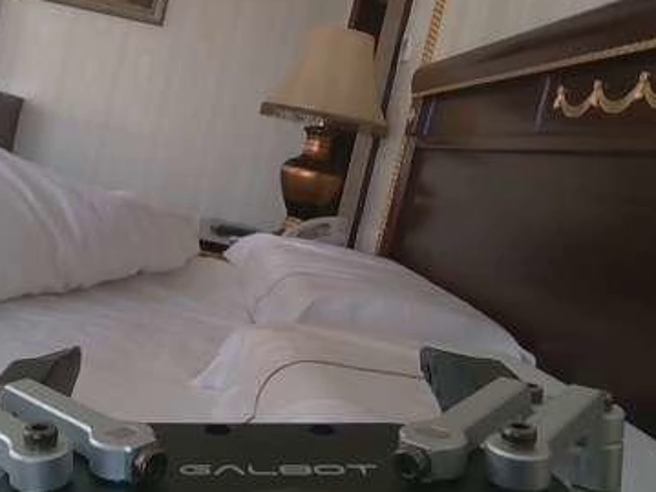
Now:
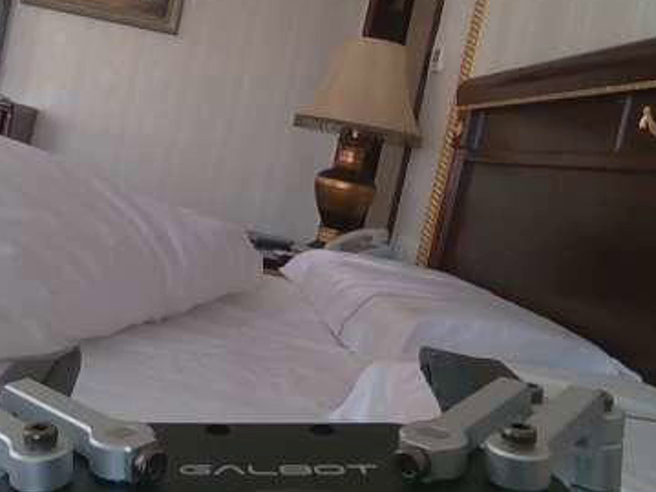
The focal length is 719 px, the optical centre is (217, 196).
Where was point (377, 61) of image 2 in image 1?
[343, 48]
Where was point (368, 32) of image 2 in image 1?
[353, 24]
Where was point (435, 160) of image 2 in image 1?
[396, 148]
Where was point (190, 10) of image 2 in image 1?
[176, 0]
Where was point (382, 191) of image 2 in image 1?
[352, 182]
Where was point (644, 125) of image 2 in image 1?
[557, 105]
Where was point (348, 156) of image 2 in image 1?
[313, 145]
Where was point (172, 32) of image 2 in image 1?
[157, 22]
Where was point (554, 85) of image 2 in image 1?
[490, 68]
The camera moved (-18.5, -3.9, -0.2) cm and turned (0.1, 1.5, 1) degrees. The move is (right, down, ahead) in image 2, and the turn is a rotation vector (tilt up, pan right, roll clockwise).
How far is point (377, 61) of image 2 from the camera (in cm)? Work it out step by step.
Match in image 1: (343, 48)
Lens distortion: small
Corrected for the turn = (343, 48) rotated by (-0.1, -1.5, -1) degrees = (321, 48)
Parallax in x = 321 - 377 = -56 px
Pixels from centre = 321 - 217 = 104 px
Depth = (focal length * move right - pixels from centre * move ahead) / parallax = (719 * (-18.5) - 104 * (-0.2)) / (-56) = (-13301.5 - (-20.8)) / (-56) = -13280.7 / (-56) = 237.2 cm
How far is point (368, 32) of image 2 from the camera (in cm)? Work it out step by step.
Match in image 1: (353, 24)
Lens distortion: small
Corrected for the turn = (353, 24) rotated by (-0.1, -1.5, -1) degrees = (331, 24)
Parallax in x = 331 - 368 = -37 px
Pixels from centre = 331 - 217 = 114 px
Depth = (focal length * move right - pixels from centre * move ahead) / parallax = (719 * (-18.5) - 114 * (-0.2)) / (-37) = (-13301.5 - (-22.8)) / (-37) = -13278.7 / (-37) = 358.9 cm
